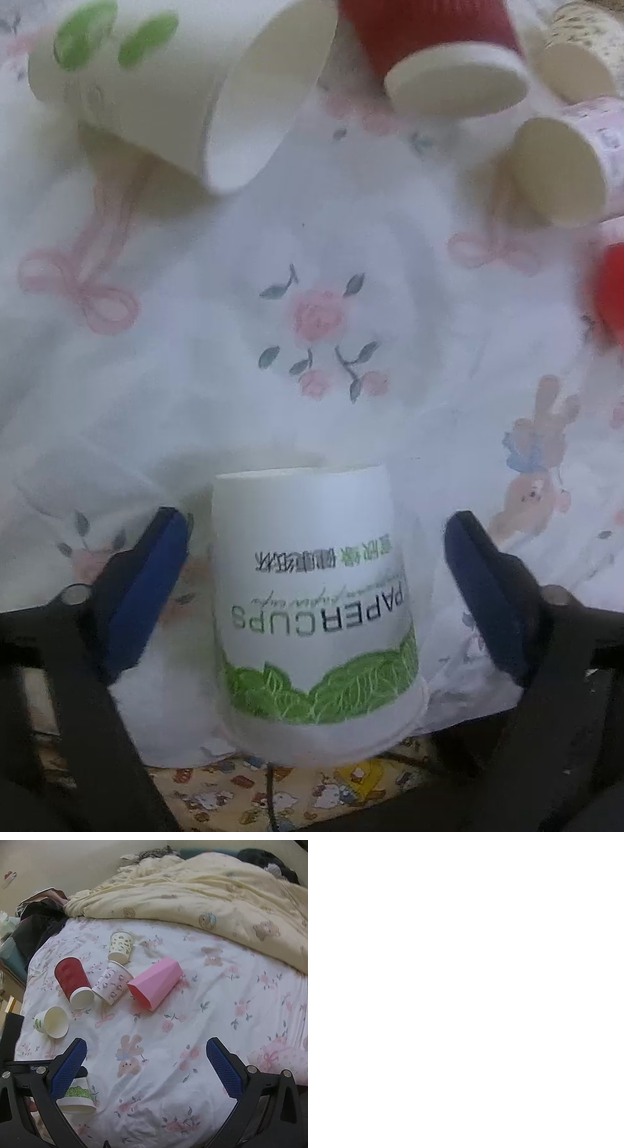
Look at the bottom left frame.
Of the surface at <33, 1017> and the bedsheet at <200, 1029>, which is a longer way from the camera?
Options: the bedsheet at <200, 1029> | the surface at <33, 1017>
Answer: the surface at <33, 1017>
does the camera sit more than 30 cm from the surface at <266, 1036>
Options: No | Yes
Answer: No
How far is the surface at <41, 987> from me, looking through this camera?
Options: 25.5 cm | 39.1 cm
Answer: 39.1 cm
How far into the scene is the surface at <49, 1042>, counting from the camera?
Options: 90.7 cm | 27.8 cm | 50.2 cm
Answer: 27.8 cm
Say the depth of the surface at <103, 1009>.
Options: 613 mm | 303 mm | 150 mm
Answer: 303 mm
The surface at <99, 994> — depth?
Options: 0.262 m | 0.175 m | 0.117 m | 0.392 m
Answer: 0.262 m
